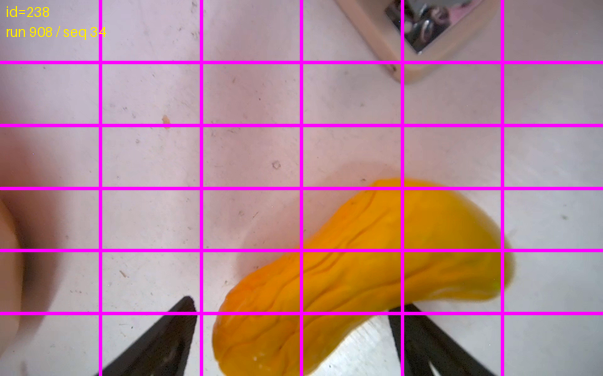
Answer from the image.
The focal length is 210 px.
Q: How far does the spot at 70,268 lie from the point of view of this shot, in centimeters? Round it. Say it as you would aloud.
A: Seventeen centimetres.
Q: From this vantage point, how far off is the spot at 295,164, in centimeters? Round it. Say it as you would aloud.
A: Eleven centimetres.
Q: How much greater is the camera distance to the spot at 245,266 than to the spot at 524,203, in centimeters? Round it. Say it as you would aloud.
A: Four centimetres.
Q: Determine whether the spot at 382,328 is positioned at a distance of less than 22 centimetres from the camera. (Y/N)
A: Y.
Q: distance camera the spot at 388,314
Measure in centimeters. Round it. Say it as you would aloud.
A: Ten centimetres.
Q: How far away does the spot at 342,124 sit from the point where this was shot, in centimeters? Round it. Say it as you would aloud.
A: Ten centimetres.
